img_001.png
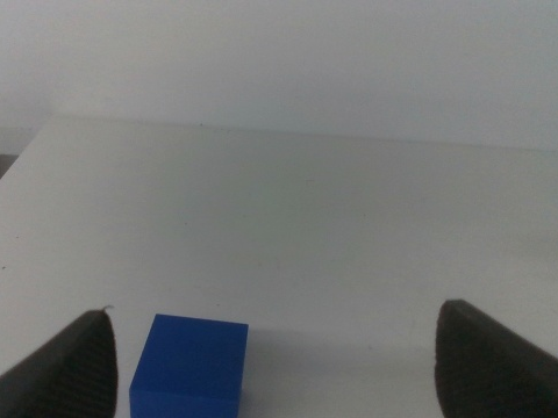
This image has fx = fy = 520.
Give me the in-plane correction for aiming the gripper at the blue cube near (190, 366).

Translate 3.7 centimetres to the left and 9.6 centimetres down.

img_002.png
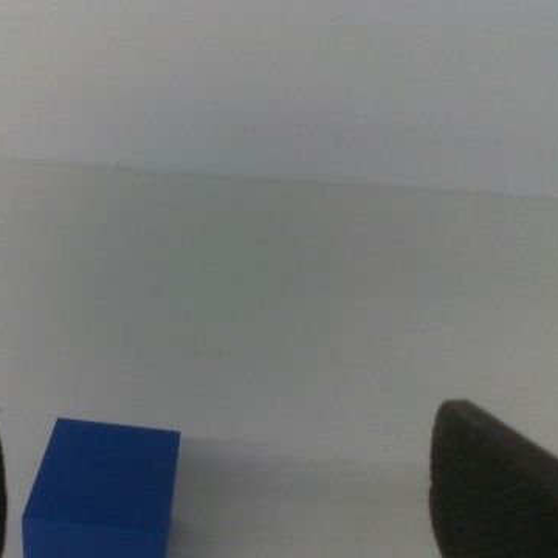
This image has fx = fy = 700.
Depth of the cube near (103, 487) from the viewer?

About 25.7 centimetres from the camera.

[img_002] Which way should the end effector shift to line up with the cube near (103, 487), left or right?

I'm going with left.

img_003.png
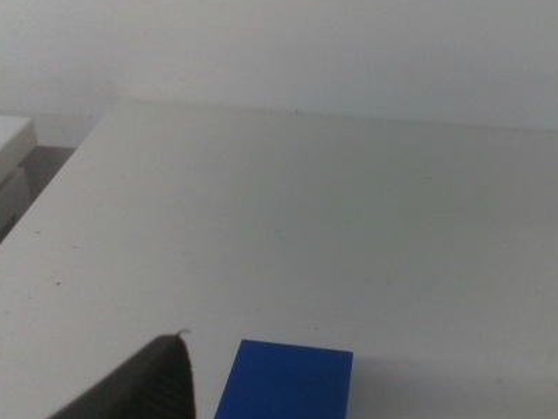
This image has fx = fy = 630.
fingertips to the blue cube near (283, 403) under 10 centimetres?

No.

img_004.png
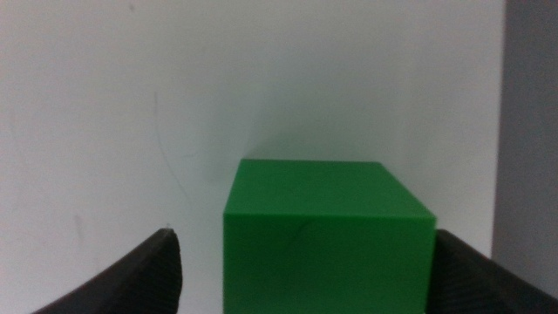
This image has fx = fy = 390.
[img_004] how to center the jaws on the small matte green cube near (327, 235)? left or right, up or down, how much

I'd say 0.6 centimetres to the right and 2.1 centimetres up.

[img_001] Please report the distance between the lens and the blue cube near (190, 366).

It's roughly 25.8 centimetres from the lens.

